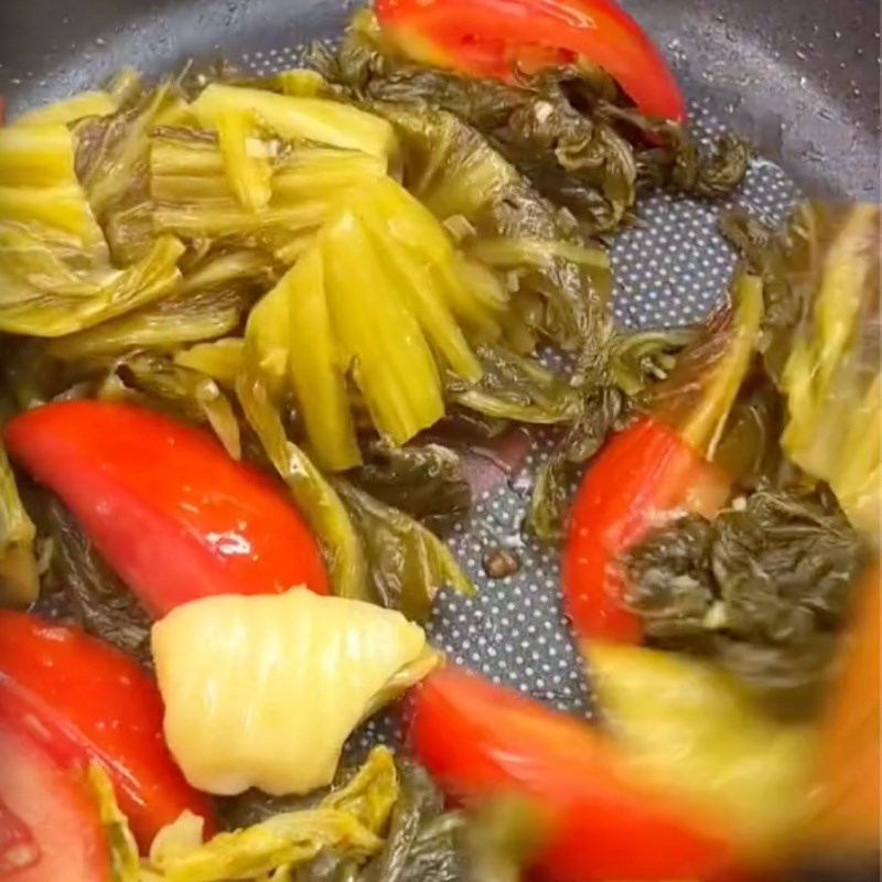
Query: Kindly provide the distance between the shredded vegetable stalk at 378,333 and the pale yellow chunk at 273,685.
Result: Just about 7.1 centimetres.
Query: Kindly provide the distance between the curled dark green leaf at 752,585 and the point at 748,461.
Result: Just about 3.0 centimetres.
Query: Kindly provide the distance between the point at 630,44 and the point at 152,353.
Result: Just about 11.6 centimetres.
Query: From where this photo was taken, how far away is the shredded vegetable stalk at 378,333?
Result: 44.0 centimetres or so.
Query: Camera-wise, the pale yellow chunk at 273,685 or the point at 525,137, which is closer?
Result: the pale yellow chunk at 273,685
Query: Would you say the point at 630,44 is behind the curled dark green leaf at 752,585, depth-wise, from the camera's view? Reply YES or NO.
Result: YES.
